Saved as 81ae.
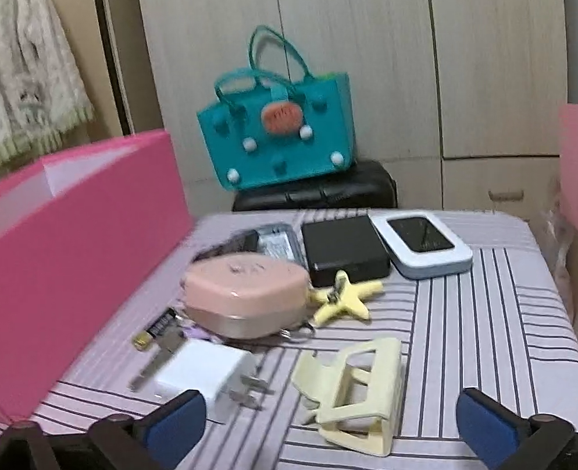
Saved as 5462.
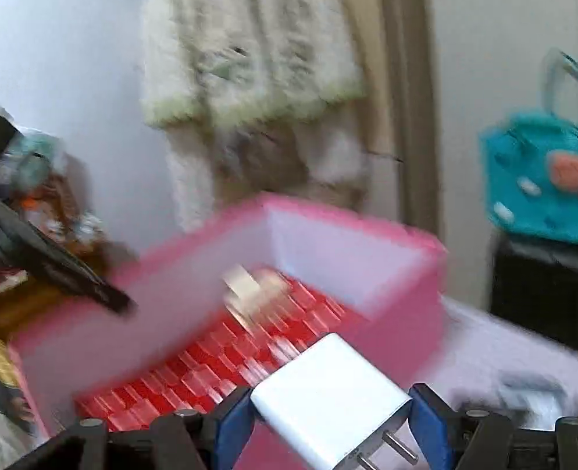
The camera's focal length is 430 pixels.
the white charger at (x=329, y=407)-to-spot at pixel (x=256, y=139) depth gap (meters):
1.285
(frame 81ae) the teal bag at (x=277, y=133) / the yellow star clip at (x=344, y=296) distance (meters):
0.634
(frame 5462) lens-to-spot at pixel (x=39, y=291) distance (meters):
1.053
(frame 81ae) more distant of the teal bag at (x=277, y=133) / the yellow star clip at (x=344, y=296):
teal bag
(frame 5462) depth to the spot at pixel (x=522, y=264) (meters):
0.721
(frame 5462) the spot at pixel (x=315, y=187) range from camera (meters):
1.279
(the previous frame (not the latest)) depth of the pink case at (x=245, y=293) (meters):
0.239
